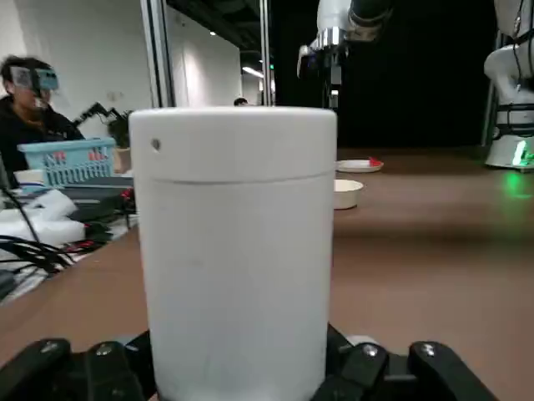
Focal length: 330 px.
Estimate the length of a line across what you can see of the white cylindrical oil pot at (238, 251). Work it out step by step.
Physical size: about 5.2 cm
Edge pixels: (141, 253), (331, 253)
Apparent size = 331 - 141 = 190 px
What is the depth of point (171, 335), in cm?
8.4
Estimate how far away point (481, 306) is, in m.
0.361
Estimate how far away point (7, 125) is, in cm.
127.1
